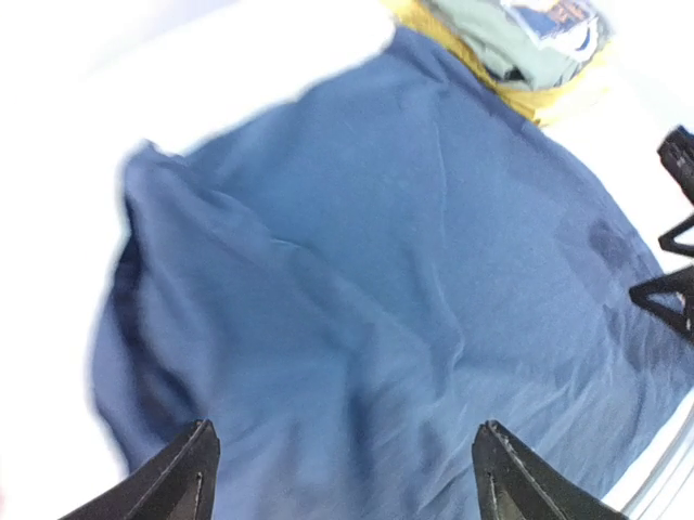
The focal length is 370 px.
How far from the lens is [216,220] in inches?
11.50

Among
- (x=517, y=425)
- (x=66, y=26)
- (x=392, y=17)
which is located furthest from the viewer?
(x=392, y=17)

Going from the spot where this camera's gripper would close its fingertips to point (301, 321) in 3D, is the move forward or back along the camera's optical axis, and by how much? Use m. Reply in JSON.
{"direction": "forward", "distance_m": 0.177}

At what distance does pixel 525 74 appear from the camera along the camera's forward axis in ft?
0.88

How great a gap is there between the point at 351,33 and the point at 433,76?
111 mm

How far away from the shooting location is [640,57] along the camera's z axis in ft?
1.26

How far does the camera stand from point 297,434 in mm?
243

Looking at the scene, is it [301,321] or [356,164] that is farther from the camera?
[356,164]

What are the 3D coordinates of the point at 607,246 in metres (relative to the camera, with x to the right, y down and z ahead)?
(0.263, -0.008, 0.304)

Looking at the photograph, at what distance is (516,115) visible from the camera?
0.34 metres

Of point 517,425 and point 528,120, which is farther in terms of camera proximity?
point 528,120

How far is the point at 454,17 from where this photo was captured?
0.967ft

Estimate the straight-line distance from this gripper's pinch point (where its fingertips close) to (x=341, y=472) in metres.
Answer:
0.18

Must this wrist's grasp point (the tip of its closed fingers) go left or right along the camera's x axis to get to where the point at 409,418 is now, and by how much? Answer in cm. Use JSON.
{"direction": "right", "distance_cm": 4.8}

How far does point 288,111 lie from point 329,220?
122mm

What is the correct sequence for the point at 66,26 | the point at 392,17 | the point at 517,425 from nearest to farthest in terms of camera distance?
1. the point at 517,425
2. the point at 66,26
3. the point at 392,17

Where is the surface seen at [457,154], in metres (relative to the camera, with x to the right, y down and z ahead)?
(0.105, -0.093, 0.325)

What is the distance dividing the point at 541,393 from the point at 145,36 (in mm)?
570

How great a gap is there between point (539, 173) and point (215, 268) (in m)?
0.31

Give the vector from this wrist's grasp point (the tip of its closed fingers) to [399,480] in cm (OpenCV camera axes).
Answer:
(4.0, 11.4, 14.2)

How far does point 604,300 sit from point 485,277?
0.431 ft

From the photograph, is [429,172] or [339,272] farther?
[429,172]

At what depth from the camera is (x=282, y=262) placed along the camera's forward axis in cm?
28.3

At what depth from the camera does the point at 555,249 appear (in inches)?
11.80

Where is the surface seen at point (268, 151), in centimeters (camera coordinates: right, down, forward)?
(-6.8, -9.2, 31.7)

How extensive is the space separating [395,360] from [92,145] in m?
0.36

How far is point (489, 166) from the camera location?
323mm
